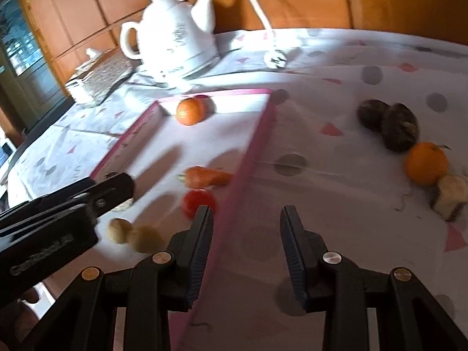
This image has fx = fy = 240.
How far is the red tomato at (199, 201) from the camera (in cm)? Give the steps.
Real size: about 2.9 cm
Edge pixels: (181, 207), (215, 198)
Size in pixels = sqrt((215 - 181)^2 + (207 - 198)^2) = 35 px
Depth = focal length * real size / size in pixels = 240 * 2.9 / 35 = 19.9 cm
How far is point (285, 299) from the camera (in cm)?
13.6
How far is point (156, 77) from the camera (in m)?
0.459
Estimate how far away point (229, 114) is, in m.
0.311
